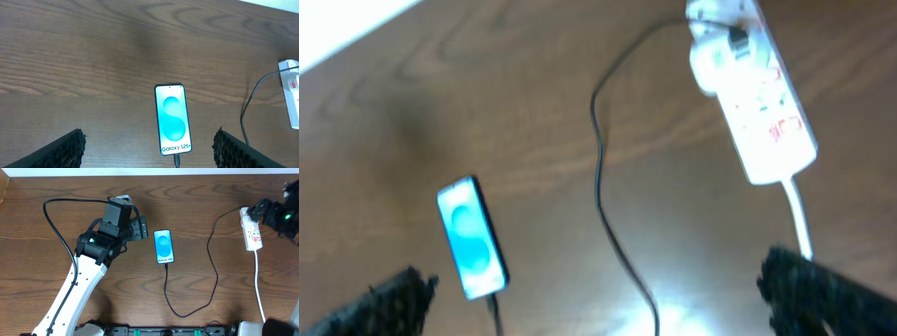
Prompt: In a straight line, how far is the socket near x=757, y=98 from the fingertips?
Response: 31.4 cm.

